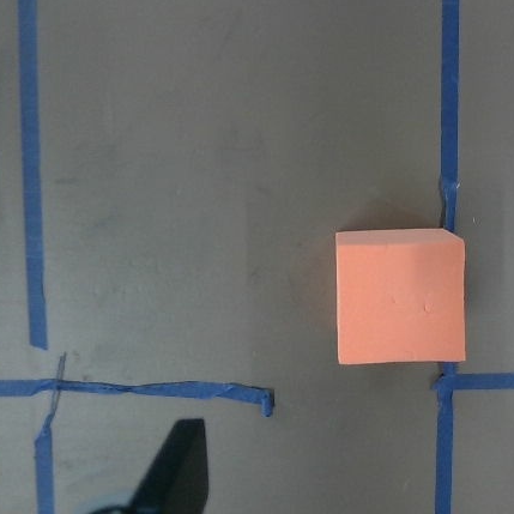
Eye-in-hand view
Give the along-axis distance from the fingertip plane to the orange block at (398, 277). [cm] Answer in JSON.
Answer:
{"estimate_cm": 11}
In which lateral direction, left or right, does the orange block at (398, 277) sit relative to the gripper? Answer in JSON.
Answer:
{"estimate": "right"}
